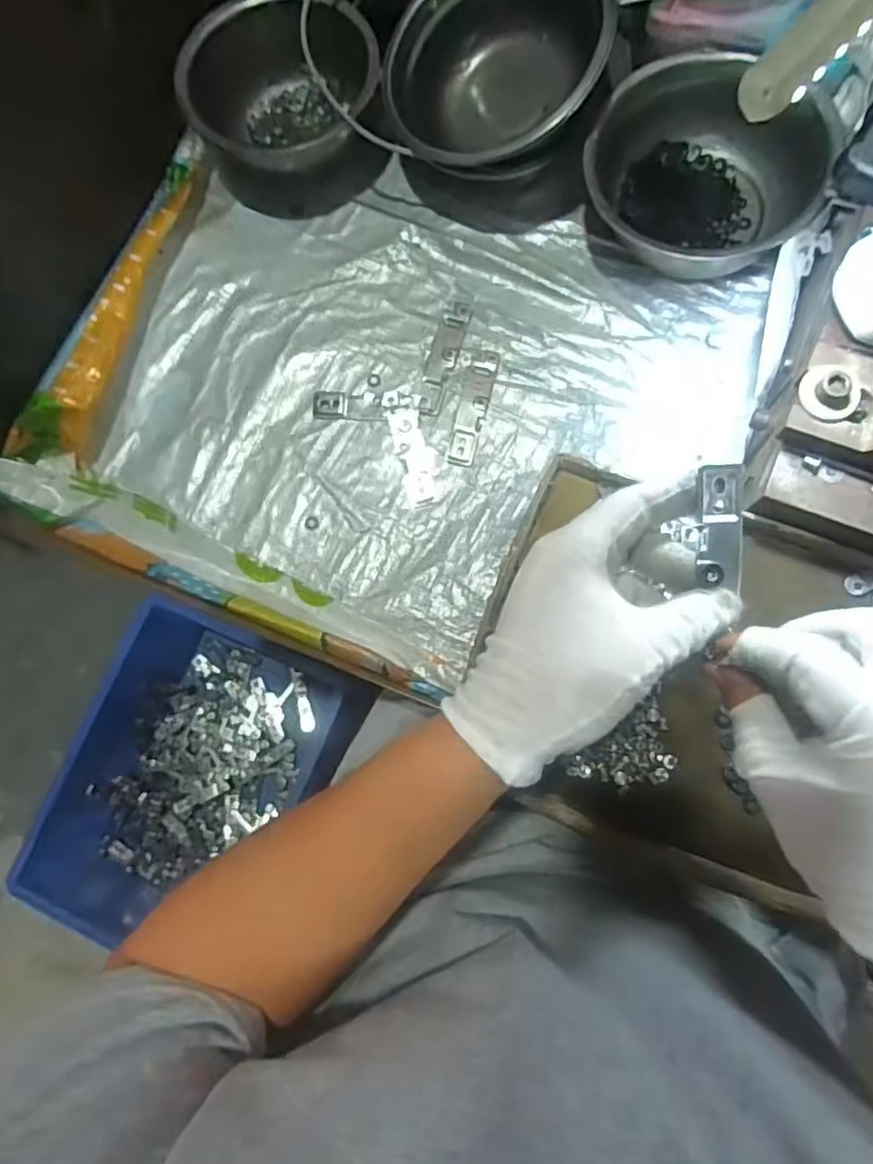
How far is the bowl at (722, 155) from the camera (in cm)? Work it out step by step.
Edge pixels: (584, 145), (844, 145)
Real span ~ 18.5 cm
Span in the image = 844 - 584 = 260 px
Focal length ~ 630 px
Depth = focal length * real span / span in the image = 630 * 18.5 / 260 = 44.8 cm
